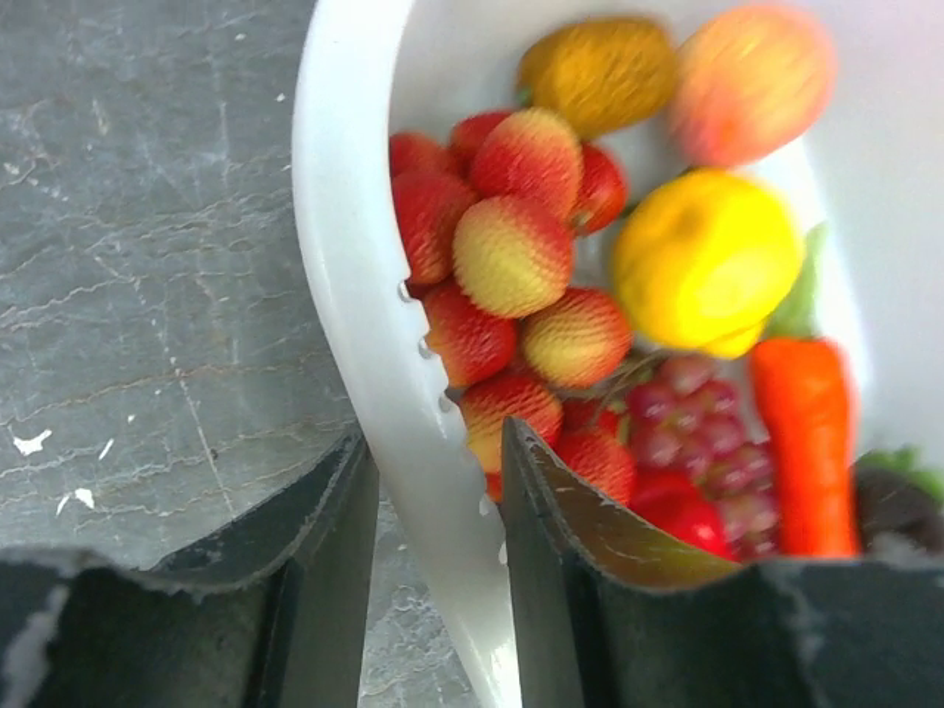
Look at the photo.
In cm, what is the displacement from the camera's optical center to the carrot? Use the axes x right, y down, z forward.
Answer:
(15.6, 1.6, 27.7)
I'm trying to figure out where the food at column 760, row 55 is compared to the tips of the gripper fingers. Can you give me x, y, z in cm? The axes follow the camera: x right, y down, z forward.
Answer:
(12.2, -13.4, 9.4)
